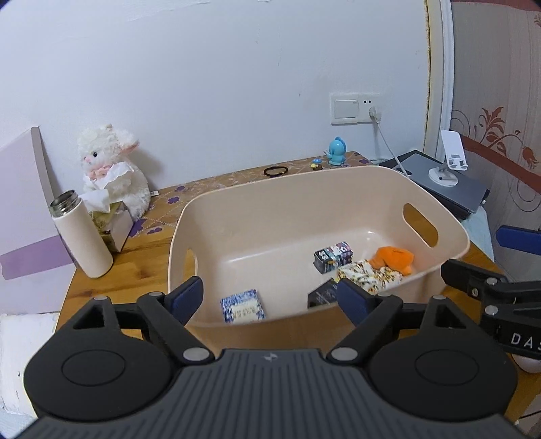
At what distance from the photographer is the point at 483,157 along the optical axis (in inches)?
22.64

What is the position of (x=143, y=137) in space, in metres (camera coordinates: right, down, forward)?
(-0.313, -0.201, 0.538)

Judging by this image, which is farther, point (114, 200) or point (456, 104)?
point (456, 104)

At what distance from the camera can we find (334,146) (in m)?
0.607

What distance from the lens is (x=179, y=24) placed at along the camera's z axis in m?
0.408

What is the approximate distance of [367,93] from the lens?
2.042 ft

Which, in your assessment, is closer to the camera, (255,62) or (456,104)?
(255,62)

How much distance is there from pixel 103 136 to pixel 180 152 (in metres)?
0.205

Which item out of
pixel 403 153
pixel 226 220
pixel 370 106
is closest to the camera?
pixel 226 220

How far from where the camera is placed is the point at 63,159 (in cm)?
48.4

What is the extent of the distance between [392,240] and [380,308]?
30.9 centimetres

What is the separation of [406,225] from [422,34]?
0.704m

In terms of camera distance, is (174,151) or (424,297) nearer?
(424,297)

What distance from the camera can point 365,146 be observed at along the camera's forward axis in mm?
722

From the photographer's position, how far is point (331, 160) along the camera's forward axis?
63.4 cm

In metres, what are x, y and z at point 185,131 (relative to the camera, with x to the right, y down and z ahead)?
(-0.209, -0.214, 0.562)

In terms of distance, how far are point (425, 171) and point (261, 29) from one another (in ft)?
1.951

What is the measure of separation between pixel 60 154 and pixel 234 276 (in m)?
0.578

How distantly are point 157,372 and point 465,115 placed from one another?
94.7 centimetres

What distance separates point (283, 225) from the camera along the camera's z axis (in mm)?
369

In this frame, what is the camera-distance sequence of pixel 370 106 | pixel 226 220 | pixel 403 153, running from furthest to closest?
pixel 403 153, pixel 370 106, pixel 226 220

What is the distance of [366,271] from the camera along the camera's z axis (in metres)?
0.308

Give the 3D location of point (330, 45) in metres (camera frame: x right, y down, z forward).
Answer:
(0.153, -0.451, 0.522)
